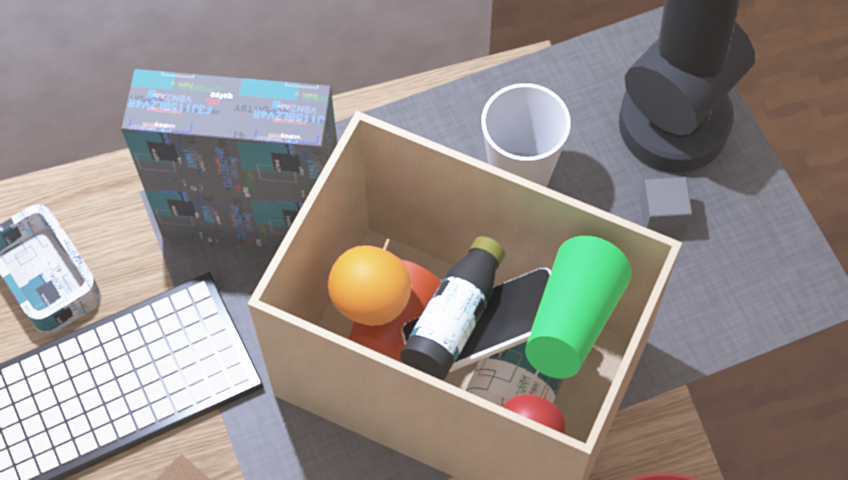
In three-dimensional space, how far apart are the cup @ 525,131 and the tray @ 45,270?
Approximately 0.49 m.
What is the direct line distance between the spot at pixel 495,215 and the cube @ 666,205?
Approximately 0.21 m.
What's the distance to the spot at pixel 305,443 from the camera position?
It's roughly 1.38 m from the lens.
